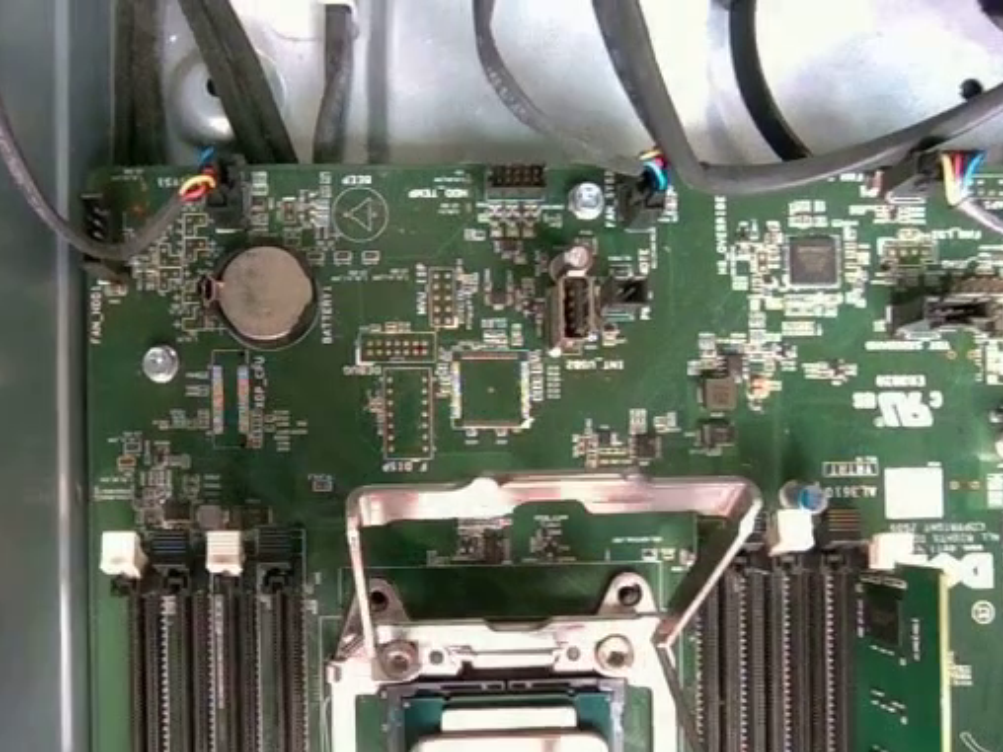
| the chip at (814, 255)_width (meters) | 0.01 |
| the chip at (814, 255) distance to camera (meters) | 0.18 |
